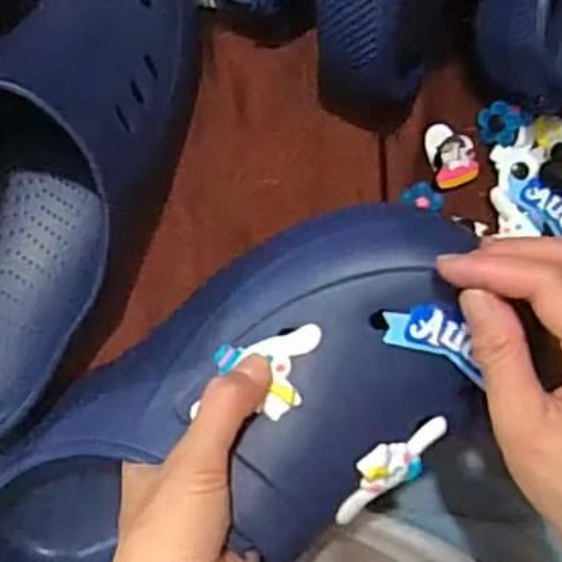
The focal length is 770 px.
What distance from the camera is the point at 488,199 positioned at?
449 mm

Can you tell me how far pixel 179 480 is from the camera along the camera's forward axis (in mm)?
300

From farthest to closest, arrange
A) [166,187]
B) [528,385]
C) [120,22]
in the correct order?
1. [166,187]
2. [120,22]
3. [528,385]

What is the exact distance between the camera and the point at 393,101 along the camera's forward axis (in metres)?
0.43

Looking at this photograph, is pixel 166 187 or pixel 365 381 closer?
pixel 365 381

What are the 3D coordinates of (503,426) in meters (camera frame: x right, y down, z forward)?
(0.088, 0.057, 0.310)

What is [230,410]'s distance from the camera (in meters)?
0.31

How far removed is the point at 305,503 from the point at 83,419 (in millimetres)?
112

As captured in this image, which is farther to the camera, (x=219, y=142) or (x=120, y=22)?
(x=219, y=142)

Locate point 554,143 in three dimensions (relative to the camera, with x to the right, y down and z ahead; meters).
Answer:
(0.159, -0.080, 0.444)

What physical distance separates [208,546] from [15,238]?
0.616ft

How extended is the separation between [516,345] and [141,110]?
0.677 feet

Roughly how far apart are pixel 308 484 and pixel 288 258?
3.96 inches

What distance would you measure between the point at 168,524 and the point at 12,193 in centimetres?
19.3

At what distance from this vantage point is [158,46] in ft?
1.27

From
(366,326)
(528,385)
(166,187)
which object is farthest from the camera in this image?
(166,187)

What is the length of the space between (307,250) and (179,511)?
12.8cm

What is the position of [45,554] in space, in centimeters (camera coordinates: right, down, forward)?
(-12.4, 14.3, 41.4)

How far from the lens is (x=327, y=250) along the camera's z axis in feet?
1.16

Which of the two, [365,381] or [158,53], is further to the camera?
[158,53]

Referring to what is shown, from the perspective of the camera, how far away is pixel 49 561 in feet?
1.36

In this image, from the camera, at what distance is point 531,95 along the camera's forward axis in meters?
0.41

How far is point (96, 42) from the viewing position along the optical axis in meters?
0.37
